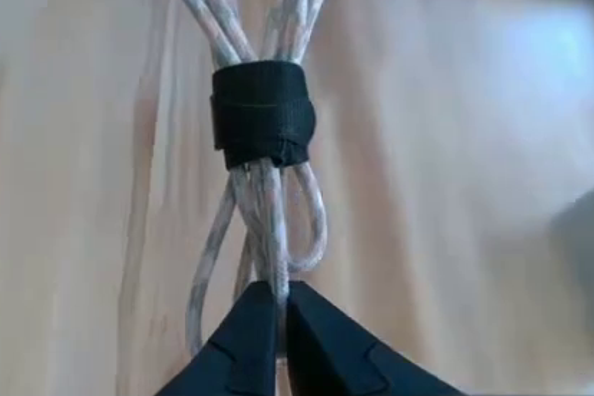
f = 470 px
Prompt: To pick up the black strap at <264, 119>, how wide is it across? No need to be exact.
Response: about 2 cm

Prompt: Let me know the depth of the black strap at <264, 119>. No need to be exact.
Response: about 10 cm

